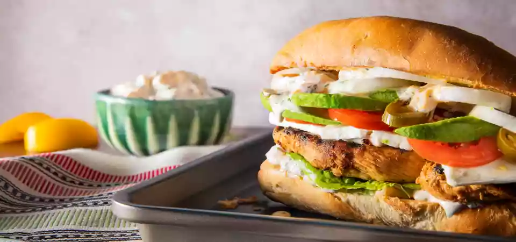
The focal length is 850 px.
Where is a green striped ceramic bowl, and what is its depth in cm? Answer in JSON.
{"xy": [162, 122], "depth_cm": 71.2}
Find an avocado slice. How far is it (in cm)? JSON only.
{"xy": [451, 130], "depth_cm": 45.0}
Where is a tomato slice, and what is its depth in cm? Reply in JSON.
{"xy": [458, 151], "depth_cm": 45.3}
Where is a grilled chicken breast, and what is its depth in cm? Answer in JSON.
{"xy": [351, 156], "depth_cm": 49.1}
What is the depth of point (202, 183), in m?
0.549
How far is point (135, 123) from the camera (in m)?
0.713
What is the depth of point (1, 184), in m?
0.577
